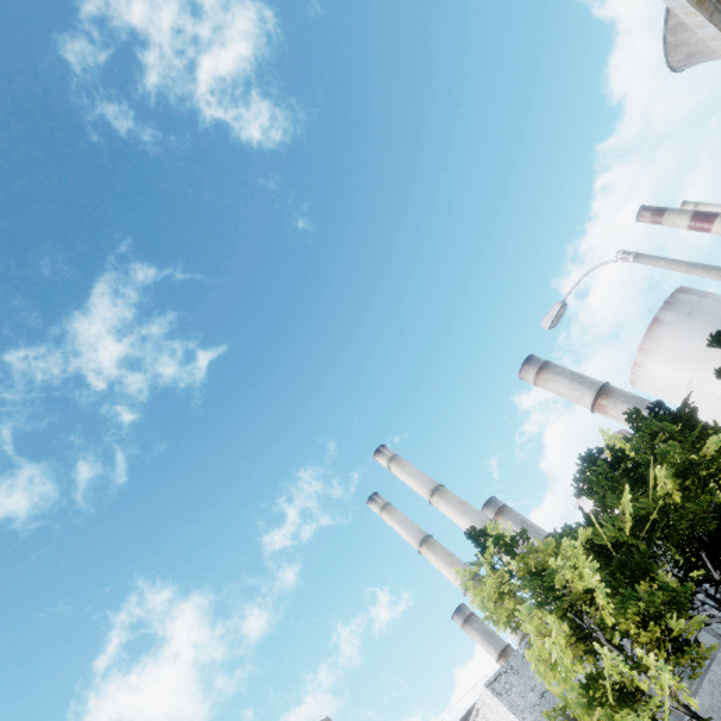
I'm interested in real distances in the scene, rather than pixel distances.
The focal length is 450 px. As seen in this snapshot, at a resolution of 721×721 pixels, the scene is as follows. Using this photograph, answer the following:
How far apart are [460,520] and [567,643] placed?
1172 inches

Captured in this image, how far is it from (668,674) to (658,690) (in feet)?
3.19

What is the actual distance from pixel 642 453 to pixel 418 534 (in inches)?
1338

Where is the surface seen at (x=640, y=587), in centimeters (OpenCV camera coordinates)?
(820, 666, 1327)

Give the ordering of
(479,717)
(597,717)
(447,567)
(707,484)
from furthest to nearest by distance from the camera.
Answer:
(447,567), (707,484), (479,717), (597,717)

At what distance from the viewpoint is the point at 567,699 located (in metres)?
13.0

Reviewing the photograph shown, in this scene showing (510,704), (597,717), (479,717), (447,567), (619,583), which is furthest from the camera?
(447,567)

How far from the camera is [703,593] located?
15.1 metres

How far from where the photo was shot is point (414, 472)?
47.2 metres

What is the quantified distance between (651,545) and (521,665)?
8.06 m

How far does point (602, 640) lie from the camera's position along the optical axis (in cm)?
1306

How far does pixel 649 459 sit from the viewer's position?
18.0m

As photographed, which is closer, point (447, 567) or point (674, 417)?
point (674, 417)

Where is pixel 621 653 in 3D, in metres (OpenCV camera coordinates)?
(7.37, 8.28, 12.70)

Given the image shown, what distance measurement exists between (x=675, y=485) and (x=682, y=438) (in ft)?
18.7

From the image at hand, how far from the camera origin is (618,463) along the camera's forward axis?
2019 cm

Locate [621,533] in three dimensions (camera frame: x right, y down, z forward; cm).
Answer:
(839, 558, 1464)

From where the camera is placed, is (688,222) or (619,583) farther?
(688,222)

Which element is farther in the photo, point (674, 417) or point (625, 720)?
point (674, 417)

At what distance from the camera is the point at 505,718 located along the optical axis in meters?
16.7

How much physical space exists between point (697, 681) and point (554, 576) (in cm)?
1310

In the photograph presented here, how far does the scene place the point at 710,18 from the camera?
12741mm

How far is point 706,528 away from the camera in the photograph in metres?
14.6
